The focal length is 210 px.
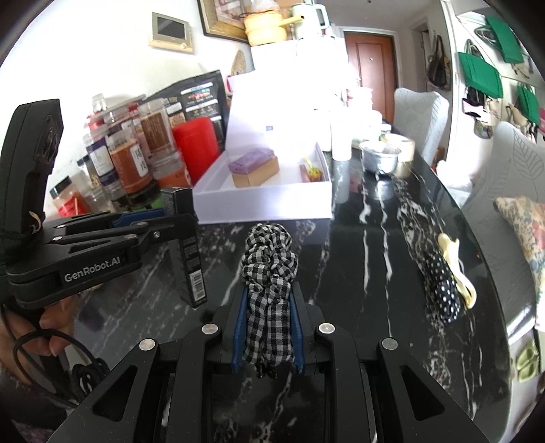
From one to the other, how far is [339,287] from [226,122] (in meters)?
0.50

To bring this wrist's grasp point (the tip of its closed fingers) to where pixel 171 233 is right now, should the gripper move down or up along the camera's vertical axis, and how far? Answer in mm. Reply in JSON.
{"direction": "up", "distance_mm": 36}

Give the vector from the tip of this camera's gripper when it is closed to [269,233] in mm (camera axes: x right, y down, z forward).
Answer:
(0, -36, 11)

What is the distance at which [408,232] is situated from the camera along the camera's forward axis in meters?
0.26

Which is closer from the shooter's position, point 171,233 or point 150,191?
point 171,233

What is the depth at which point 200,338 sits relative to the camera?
0.07 meters

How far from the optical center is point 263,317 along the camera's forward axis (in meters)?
0.10

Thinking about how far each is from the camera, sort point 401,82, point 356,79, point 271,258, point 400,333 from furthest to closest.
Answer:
point 356,79
point 401,82
point 400,333
point 271,258

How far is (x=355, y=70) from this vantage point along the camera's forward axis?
258.3 cm

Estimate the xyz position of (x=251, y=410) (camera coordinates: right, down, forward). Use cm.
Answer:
(-1.4, 15.0, 13.0)

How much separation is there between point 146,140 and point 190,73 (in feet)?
1.49

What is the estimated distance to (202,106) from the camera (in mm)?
456

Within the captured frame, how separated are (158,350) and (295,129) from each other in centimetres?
49.2

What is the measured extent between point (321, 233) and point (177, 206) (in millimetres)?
198

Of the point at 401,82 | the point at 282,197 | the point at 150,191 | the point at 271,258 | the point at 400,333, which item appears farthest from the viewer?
the point at 401,82

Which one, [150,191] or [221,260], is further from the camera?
[150,191]

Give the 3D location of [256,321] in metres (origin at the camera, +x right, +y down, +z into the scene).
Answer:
(-0.006, 0.045, 0.099)

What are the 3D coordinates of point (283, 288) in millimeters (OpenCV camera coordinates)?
(8, 29, 107)

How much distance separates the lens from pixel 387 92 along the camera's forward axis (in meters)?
2.63

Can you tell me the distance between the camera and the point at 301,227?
30.3cm

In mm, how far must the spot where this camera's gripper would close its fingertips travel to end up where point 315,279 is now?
114

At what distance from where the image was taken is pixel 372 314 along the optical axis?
18.2 cm

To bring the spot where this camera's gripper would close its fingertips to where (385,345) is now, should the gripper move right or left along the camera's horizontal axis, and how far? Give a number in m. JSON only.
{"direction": "right", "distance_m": 0.043}

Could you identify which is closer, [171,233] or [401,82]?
[171,233]

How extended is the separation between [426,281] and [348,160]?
0.36 metres

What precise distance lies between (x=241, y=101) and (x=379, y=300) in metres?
0.57

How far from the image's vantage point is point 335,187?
0.38m
